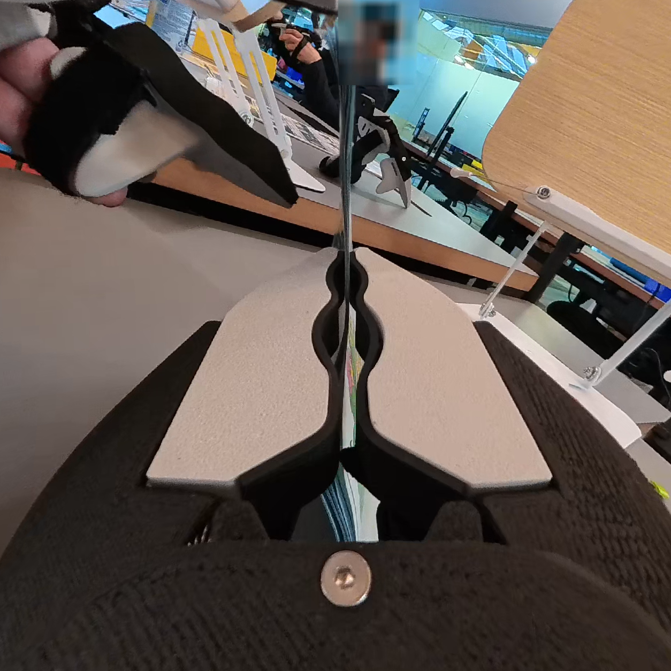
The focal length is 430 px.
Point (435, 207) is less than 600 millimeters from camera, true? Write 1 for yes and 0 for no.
0
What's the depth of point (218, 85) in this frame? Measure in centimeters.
65.5 centimeters.
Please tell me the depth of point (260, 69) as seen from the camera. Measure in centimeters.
It's roughly 40.0 centimeters from the lens.
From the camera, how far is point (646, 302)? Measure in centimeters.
Maybe 159.2 centimeters.
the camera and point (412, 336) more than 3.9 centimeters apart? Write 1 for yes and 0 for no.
1
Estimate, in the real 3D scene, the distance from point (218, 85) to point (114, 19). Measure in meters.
The distance is about 0.311 meters.
